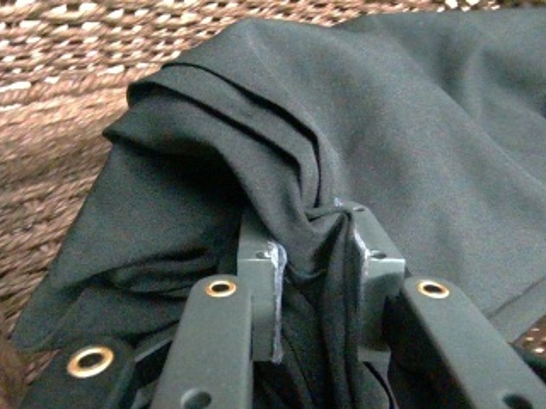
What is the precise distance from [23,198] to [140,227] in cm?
12.5

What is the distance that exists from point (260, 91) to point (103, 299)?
65 millimetres

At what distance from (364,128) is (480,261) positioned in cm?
6.2

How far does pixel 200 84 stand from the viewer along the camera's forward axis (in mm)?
91

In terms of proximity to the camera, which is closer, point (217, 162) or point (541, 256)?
point (217, 162)

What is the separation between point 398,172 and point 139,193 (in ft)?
0.256

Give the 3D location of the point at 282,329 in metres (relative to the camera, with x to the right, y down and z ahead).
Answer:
(0.002, 0.029, 0.087)

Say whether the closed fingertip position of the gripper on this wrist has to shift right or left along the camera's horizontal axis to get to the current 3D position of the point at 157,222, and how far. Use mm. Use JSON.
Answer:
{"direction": "left", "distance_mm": 38}

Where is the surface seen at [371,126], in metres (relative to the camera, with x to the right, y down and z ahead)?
(0.032, -0.025, 0.120)

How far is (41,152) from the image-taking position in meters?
0.191

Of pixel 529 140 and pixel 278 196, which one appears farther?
pixel 529 140

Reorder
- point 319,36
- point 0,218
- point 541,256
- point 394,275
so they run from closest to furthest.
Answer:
1. point 394,275
2. point 319,36
3. point 541,256
4. point 0,218

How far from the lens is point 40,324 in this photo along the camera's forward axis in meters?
0.092

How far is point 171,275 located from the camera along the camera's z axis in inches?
3.71

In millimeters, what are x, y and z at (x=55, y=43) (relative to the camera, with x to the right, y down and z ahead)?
(-103, -77, 174)

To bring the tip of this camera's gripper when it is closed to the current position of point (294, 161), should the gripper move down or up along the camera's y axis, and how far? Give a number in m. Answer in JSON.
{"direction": "up", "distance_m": 0.018}

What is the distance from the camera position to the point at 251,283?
0.078m

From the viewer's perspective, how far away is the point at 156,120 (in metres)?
0.090

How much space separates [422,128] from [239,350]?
10.4 cm

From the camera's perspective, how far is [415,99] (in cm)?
13.4

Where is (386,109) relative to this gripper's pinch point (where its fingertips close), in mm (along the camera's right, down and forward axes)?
(28, -39, 8)

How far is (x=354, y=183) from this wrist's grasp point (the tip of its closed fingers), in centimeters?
2.2

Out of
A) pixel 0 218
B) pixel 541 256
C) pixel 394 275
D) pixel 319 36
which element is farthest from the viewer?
pixel 0 218

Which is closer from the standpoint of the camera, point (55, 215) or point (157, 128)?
point (157, 128)

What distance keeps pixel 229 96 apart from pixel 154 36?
137mm

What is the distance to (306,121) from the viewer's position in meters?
0.095

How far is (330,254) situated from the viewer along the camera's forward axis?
0.297 feet
